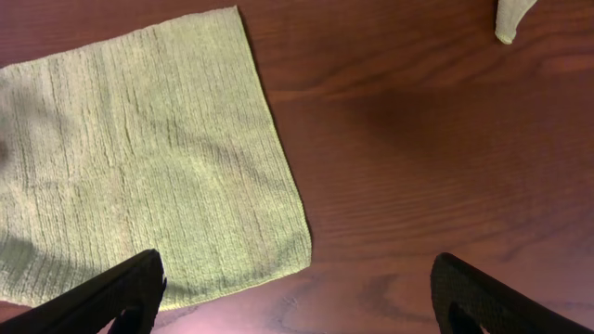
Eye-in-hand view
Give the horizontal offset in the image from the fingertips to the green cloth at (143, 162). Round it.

left 6 inches

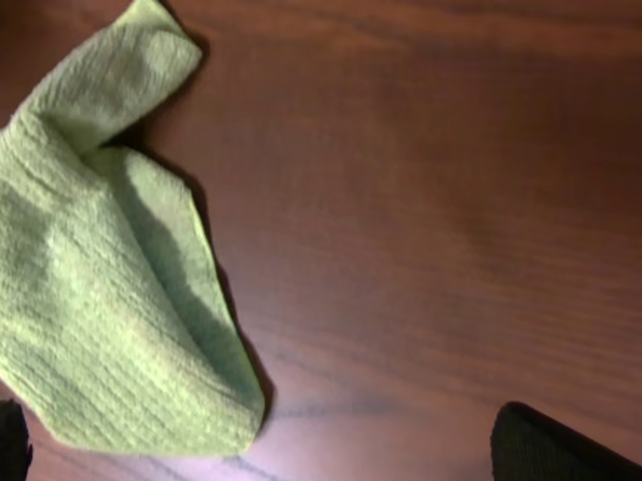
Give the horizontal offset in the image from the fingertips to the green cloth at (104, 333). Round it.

left 3 inches

